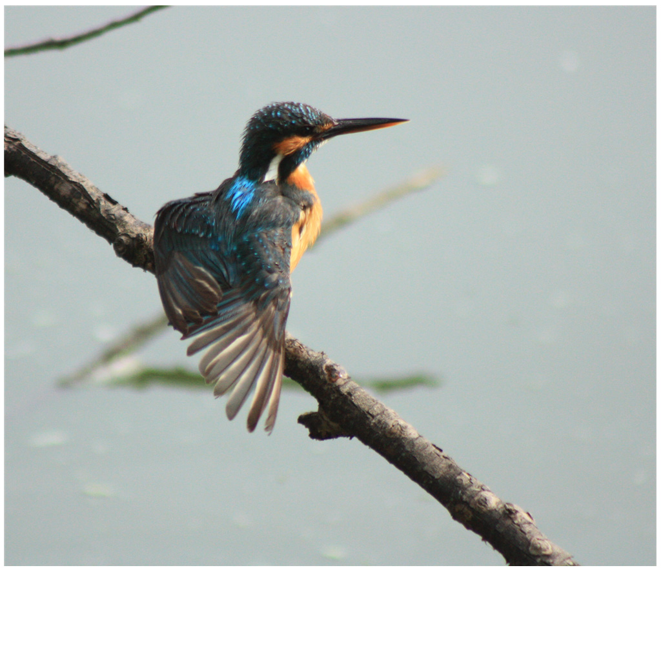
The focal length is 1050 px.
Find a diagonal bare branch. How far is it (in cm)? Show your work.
Position in the image: (80, 36)
Edge pixels: (4, 56), (166, 7)
Apparent size = sqrt((166 - 4)^2 + (56 - 7)^2) = 169 px
Physical size ≈ 7.0 cm
Depth = focal length * physical size / apparent size = 1050 * 7.0 / 169 = 43.5 cm
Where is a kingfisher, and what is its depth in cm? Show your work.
Position in the image: (246, 255)
Edge pixels: (228, 416), (289, 102)
Apparent size = sqrt((289 - 228)^2 + (416 - 102)^2) = 320 px
Physical size ≈ 13.2 cm
Depth = focal length * physical size / apparent size = 1050 * 13.2 / 320 = 43.3 cm
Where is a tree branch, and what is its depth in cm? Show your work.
Position in the image: (314, 377)
Edge pixels: (4, 139), (576, 563)
Apparent size = sqrt((576 - 4)^2 + (563 - 139)^2) = 712 px
Physical size ≈ 26.2 cm
Depth = focal length * physical size / apparent size = 1050 * 26.2 / 712 = 38.6 cm
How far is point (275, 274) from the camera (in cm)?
42.3
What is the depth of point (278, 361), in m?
0.396
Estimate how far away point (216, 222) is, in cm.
44.7
